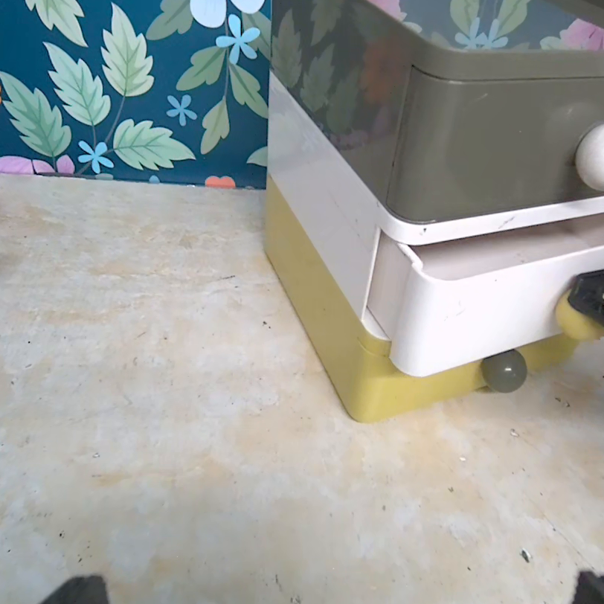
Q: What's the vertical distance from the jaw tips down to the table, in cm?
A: 16.6
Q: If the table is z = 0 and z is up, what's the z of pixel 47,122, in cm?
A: 3.5
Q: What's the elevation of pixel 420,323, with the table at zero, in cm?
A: 10.6
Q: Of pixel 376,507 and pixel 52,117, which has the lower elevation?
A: pixel 376,507
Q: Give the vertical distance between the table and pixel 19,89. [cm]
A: 6.3
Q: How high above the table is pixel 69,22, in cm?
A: 12.1
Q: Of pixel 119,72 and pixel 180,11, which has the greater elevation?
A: pixel 180,11
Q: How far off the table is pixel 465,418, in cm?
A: 0.0
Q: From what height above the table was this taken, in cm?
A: 26.6
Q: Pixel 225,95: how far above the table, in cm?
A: 7.5
